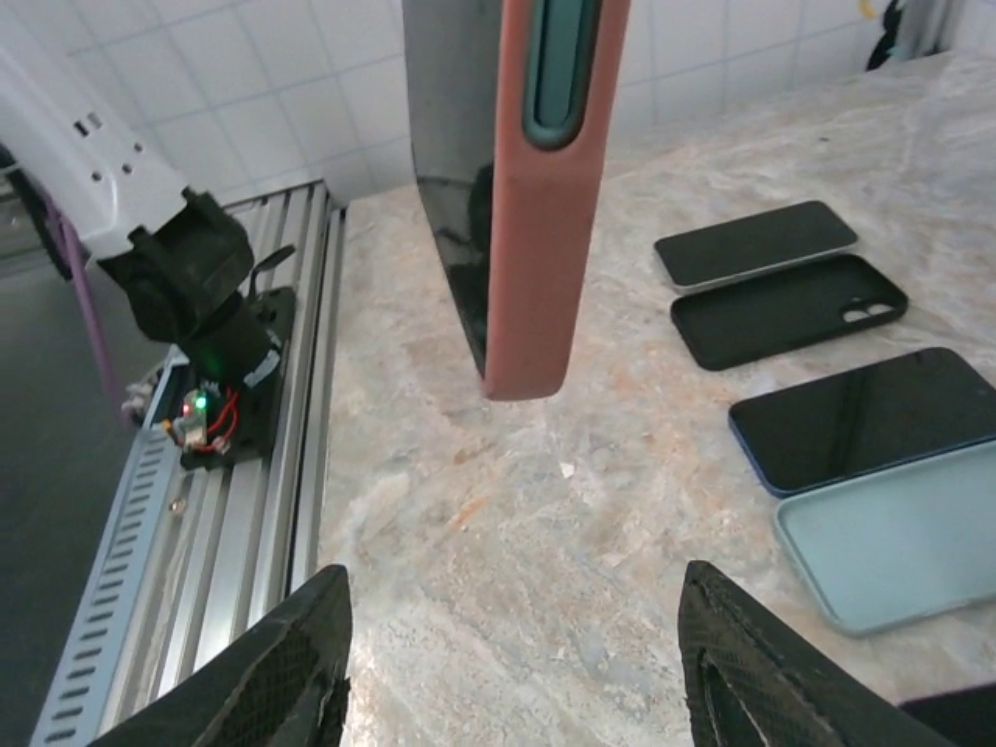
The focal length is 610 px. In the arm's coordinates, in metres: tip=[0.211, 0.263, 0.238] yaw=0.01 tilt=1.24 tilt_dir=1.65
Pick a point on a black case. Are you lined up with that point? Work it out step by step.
Black case: at (786, 312)
Spot straight below the gripper: below the image
Gap right in the image: about 0.156 m
Gap up in the image: about 0.295 m
Image right, in the arm's axes = (cos(yaw), sin(yaw)) = (cos(0.01), sin(0.01)) = (1.000, 0.010)
Image up, in the arm's axes = (-sin(yaw), cos(yaw)) = (-0.010, 1.000)
Move = gap right * image right + gap up * image up = 0.156 * (1.000, 0.010) + 0.295 * (-0.010, 1.000) = (0.153, 0.297) m
Target = tip + move = (0.211, 0.263) + (0.153, 0.297) = (0.364, 0.560) m
Distance to move = sqrt(0.153^2 + 0.297^2) = 0.334 m
Lined up (within 0.02 m)? 0.334 >= 0.02, so no
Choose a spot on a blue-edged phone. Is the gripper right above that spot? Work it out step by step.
Blue-edged phone: at (864, 413)
Spot straight below the gripper: below the image
Gap right in the image: about 0.171 m
Gap up in the image: about 0.196 m
Image right, in the arm's axes = (cos(yaw), sin(yaw)) = (cos(0.01), sin(0.01)) = (1.000, 0.010)
Image up, in the arm's axes = (-sin(yaw), cos(yaw)) = (-0.010, 1.000)
Move = gap right * image right + gap up * image up = 0.171 * (1.000, 0.010) + 0.196 * (-0.010, 1.000) = (0.169, 0.198) m
Target = tip + move = (0.211, 0.263) + (0.169, 0.198) = (0.380, 0.461) m
Distance to move = sqrt(0.169^2 + 0.198^2) = 0.260 m
Lined up (within 0.02 m)? 0.260 >= 0.02, so no
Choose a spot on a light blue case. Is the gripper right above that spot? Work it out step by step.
Light blue case: at (901, 545)
Spot straight below the gripper: below the image
Gap right in the image: about 0.160 m
Gap up in the image: about 0.115 m
Image right, in the arm's axes = (cos(yaw), sin(yaw)) = (cos(0.01), sin(0.01)) = (1.000, 0.010)
Image up, in the arm's axes = (-sin(yaw), cos(yaw)) = (-0.010, 1.000)
Move = gap right * image right + gap up * image up = 0.160 * (1.000, 0.010) + 0.115 * (-0.010, 1.000) = (0.159, 0.117) m
Target = tip + move = (0.211, 0.263) + (0.159, 0.117) = (0.370, 0.380) m
Distance to move = sqrt(0.159^2 + 0.117^2) = 0.197 m
Lined up (within 0.02 m)? 0.197 >= 0.02, so no
